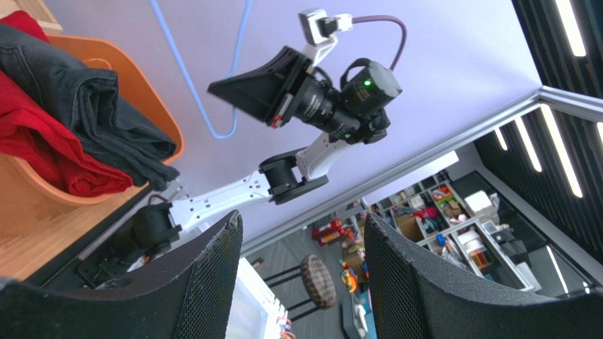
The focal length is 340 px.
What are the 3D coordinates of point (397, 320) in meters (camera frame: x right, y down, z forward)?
(0.027, 0.042, 0.093)

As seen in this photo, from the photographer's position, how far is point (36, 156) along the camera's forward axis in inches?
16.46

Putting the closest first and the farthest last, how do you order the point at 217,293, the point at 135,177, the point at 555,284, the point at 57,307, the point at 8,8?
the point at 57,307, the point at 217,293, the point at 135,177, the point at 8,8, the point at 555,284

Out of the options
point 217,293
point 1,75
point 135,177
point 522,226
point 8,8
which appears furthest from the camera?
point 522,226

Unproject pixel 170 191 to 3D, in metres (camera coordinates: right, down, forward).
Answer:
(-0.347, 0.059, 0.908)

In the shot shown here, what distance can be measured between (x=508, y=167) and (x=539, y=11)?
2.791 meters

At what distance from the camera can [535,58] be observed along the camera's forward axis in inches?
117.80

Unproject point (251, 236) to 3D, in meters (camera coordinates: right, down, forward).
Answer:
(-0.146, 0.196, 0.989)

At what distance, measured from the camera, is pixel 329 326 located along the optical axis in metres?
3.358

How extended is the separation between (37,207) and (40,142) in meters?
0.088

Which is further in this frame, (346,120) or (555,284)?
(555,284)

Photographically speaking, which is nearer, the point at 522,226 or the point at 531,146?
the point at 531,146

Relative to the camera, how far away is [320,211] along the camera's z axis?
0.922m

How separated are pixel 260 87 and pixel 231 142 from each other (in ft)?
1.564

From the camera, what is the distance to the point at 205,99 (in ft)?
2.785

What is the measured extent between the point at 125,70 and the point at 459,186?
550.5 centimetres

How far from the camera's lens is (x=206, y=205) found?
63.6 centimetres

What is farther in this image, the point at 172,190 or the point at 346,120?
the point at 172,190

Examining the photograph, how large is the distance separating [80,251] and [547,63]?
3522 millimetres

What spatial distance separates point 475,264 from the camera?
173.17 inches

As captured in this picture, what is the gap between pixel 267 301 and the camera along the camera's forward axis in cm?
105.8

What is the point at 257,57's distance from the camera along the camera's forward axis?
80.4cm

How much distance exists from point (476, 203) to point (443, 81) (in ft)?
15.939
